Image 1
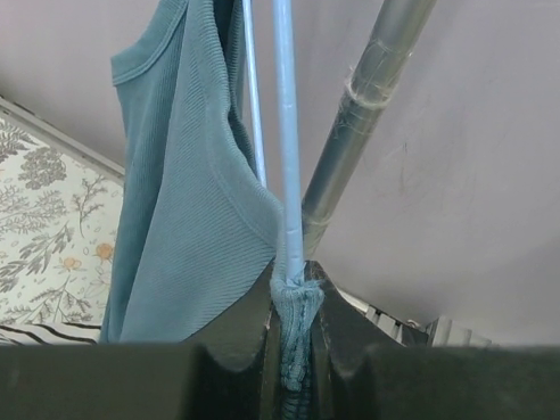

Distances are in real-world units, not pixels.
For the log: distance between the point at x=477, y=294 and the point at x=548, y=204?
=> Roughly 165 mm.
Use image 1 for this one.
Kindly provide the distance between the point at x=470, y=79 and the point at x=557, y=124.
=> Somewhere around 77 mm.
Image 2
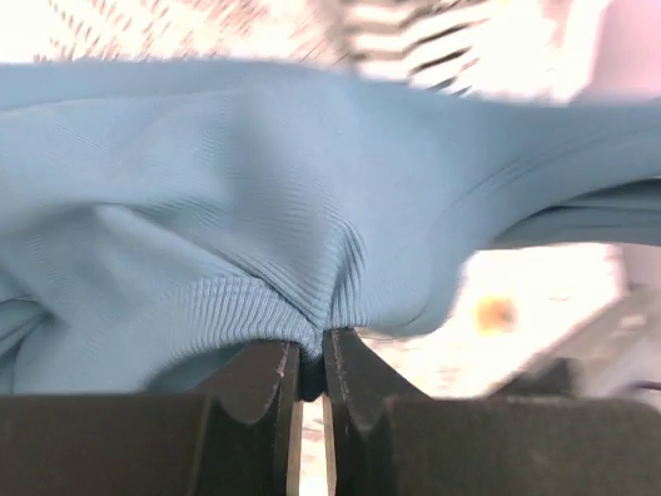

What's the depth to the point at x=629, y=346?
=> Close to 580 mm.
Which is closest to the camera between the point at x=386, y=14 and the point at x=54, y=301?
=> That would be the point at x=54, y=301.
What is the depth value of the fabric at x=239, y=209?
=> Maybe 155 mm.
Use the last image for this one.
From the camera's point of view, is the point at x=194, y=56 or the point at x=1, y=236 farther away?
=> The more distant is the point at x=194, y=56.
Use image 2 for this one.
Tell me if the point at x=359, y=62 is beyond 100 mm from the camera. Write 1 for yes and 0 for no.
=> 1
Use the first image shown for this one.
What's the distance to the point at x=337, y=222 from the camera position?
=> It's 522 mm away.
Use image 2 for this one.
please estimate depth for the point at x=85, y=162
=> The depth is 174 mm.
